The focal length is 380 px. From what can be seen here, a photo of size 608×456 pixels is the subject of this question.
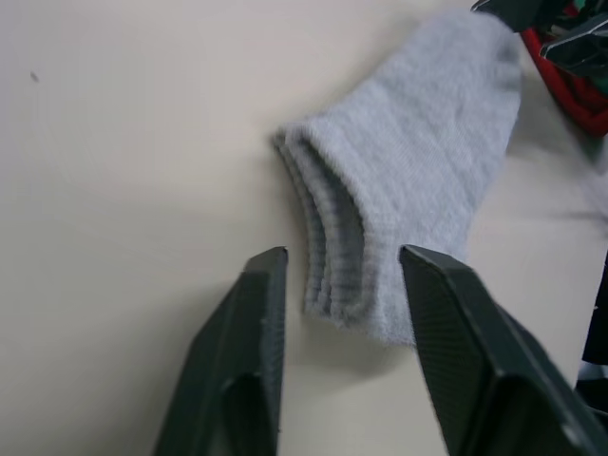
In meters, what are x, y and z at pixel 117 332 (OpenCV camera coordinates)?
(-0.044, 0.025, 0.088)

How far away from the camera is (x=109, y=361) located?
86 millimetres

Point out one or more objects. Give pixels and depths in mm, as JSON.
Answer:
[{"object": "ribbed cuffs", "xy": [332, 256], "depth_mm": 110}]

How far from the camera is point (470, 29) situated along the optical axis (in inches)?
7.24

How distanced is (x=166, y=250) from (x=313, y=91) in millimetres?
82

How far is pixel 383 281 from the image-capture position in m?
0.108

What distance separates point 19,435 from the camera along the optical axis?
7.5 centimetres

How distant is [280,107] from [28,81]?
7.2cm

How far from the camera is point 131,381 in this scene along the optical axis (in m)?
0.088

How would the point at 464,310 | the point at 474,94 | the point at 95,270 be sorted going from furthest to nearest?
the point at 474,94
the point at 95,270
the point at 464,310

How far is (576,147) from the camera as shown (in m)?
0.265

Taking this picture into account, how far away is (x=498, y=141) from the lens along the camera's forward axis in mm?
180

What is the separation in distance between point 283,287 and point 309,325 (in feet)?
0.087

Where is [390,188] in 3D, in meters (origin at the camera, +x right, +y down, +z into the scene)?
(0.030, -0.014, 0.130)

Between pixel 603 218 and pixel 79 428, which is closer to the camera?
pixel 79 428

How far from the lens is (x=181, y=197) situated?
4.13 inches

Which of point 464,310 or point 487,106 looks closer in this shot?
point 464,310
